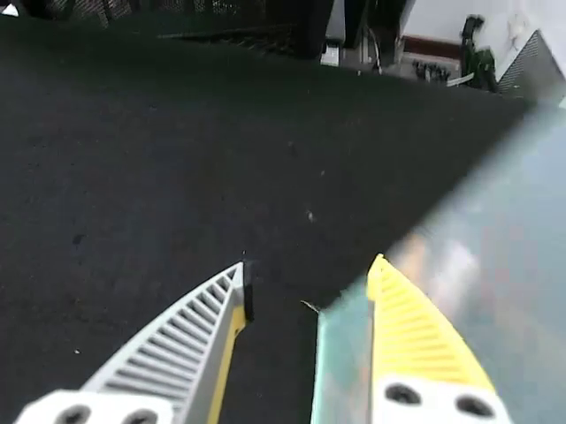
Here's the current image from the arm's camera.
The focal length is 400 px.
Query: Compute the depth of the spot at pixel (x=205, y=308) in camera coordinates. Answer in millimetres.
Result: 111 mm.
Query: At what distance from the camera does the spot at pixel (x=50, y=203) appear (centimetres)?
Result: 28.1 cm.
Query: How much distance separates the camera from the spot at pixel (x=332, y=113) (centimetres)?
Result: 36.3 cm.
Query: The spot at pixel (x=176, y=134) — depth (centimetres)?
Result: 32.9 cm.
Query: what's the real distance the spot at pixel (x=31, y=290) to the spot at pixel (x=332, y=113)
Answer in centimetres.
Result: 26.9 cm.
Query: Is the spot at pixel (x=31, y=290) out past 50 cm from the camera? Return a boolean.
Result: False
